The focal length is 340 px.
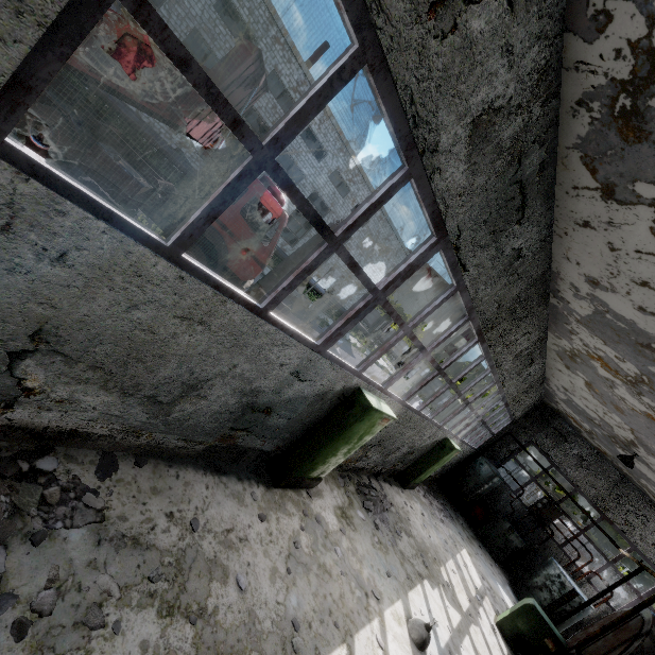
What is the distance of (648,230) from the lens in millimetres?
4400

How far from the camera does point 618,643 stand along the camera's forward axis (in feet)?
28.6

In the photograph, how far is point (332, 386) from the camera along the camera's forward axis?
235 inches

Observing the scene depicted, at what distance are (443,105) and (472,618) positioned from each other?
12.2 m

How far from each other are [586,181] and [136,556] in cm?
719

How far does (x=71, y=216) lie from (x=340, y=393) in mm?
4801

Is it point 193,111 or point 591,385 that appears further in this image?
point 591,385

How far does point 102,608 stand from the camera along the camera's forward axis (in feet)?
10.2

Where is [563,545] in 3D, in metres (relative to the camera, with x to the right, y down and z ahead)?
(10.68, 9.87, 15.53)

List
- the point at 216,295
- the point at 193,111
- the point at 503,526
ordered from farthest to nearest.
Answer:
the point at 503,526
the point at 193,111
the point at 216,295

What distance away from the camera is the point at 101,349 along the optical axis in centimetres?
327

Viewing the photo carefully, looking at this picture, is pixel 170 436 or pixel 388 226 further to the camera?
pixel 388 226

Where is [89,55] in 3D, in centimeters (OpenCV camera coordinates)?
(-546, -624, 775)

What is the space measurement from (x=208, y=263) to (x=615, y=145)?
8.91 meters

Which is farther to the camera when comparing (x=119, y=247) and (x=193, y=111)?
(x=193, y=111)

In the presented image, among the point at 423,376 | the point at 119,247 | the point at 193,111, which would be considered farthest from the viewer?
the point at 423,376

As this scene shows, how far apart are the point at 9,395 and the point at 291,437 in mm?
4341

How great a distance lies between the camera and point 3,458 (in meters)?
3.23

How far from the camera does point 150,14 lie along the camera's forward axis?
200cm

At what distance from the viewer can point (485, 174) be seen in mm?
4259

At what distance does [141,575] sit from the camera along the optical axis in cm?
357

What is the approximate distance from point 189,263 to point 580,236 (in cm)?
598

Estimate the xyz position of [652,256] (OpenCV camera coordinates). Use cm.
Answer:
(440, -97, 466)
